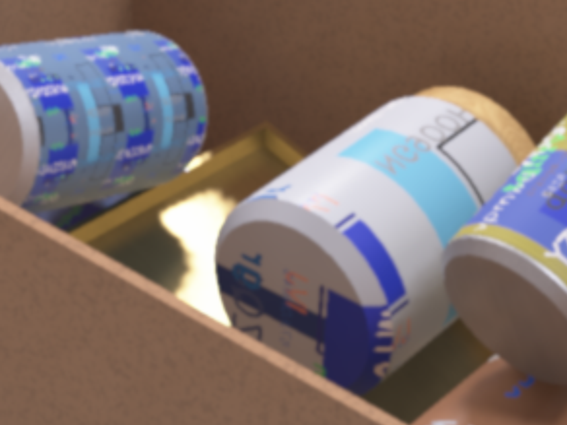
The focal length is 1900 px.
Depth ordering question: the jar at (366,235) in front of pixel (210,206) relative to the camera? Yes.
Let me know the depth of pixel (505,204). 0.621 m.
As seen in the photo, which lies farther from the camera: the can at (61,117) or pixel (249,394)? The can at (61,117).
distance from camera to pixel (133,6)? 0.907 m.
